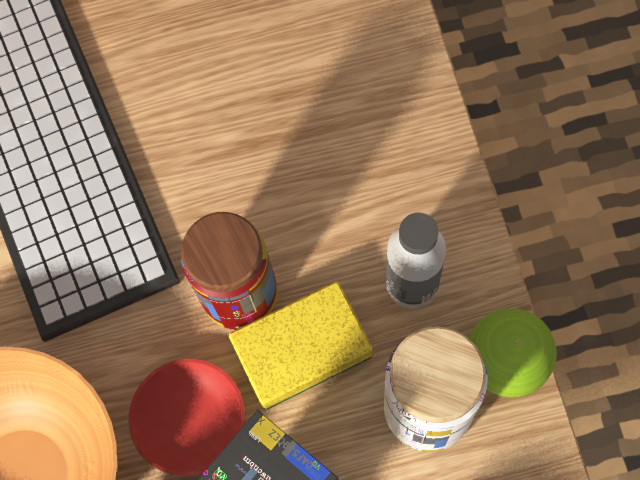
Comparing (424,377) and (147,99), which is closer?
(424,377)

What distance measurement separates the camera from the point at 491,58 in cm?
187.8

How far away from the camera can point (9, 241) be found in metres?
1.019

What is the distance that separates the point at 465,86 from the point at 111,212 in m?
0.973

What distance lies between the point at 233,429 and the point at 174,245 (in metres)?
0.179

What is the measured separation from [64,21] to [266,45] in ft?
0.639

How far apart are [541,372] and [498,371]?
3.5 cm

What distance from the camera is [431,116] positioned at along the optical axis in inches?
41.49

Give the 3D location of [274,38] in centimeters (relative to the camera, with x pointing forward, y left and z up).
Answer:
(108.6, 4.4, 19.3)

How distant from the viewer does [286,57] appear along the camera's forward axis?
107.9 cm

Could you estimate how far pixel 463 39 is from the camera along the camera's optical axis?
74.44 inches

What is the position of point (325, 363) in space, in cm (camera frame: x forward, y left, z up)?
(95.3, -0.5, -10.4)

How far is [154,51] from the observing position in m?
1.087

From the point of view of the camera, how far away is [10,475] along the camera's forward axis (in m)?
0.964

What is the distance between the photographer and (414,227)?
0.867 m

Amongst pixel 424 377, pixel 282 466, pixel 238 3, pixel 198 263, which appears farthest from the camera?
pixel 238 3

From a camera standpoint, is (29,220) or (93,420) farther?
(29,220)
